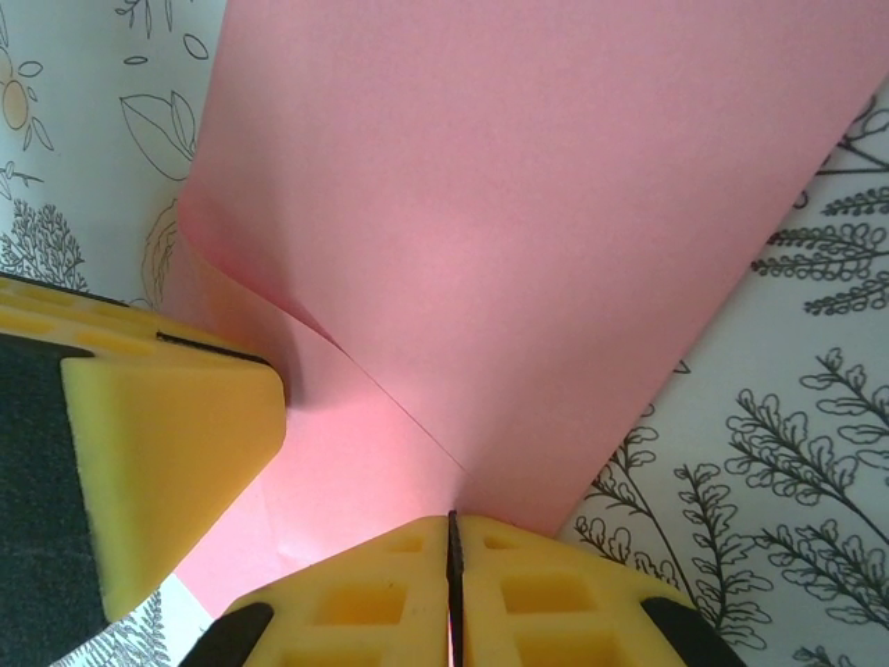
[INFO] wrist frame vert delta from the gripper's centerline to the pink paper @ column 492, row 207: up 5 centimetres
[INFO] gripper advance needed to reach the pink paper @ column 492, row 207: 1 centimetre
